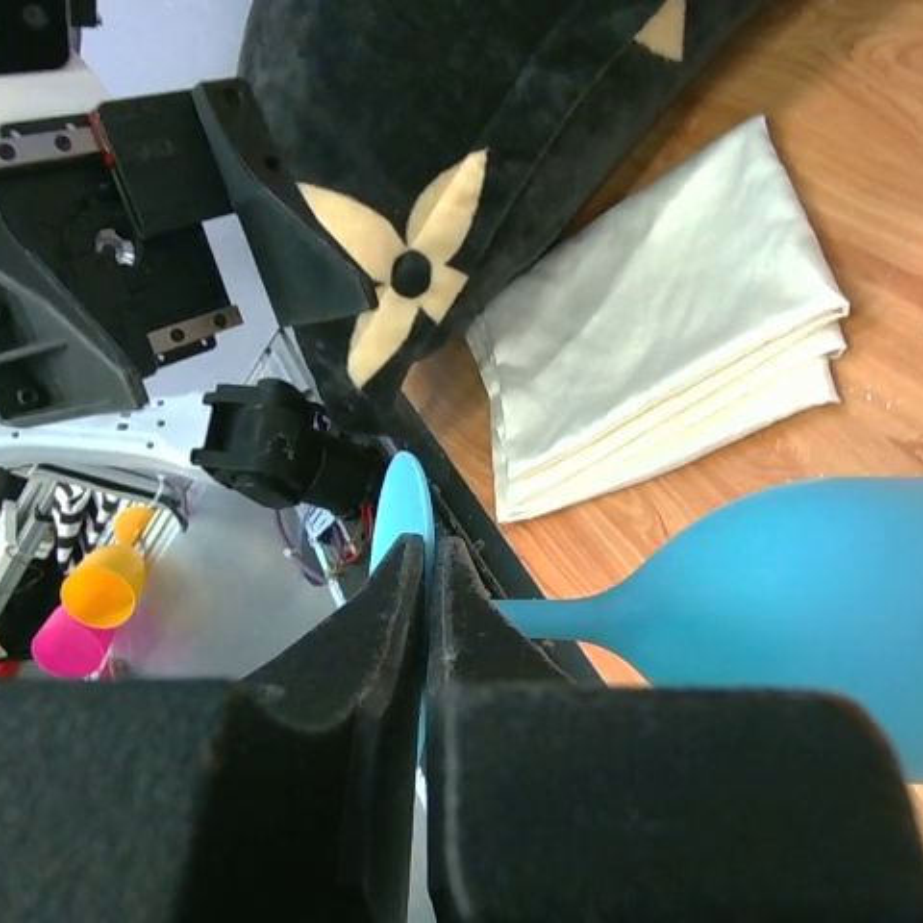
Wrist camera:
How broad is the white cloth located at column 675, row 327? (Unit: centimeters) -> 23.1 centimeters
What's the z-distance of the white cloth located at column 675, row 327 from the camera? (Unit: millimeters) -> 451 millimeters
